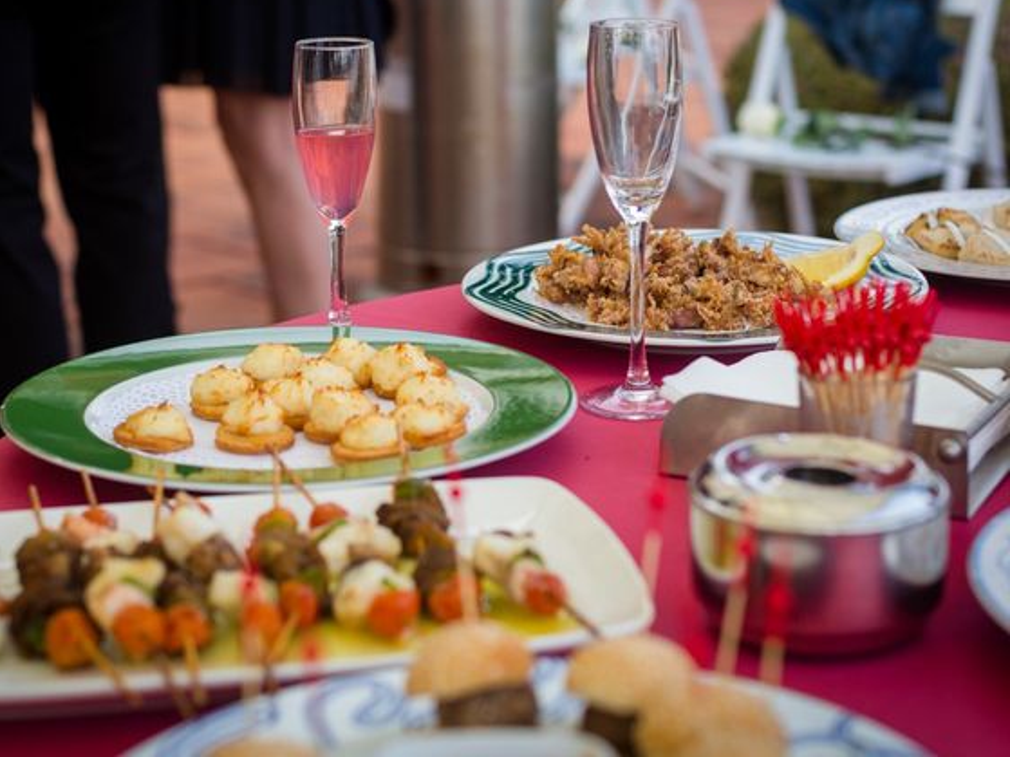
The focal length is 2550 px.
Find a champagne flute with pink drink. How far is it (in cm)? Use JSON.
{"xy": [335, 140], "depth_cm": 155.2}
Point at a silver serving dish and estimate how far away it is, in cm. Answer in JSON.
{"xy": [821, 537], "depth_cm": 111.3}
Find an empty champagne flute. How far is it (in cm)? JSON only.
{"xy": [635, 168], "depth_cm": 146.3}
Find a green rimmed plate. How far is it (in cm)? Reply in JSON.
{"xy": [167, 371], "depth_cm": 153.7}
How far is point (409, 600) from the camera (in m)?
1.15
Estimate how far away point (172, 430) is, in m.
1.39
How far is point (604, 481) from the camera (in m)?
1.37
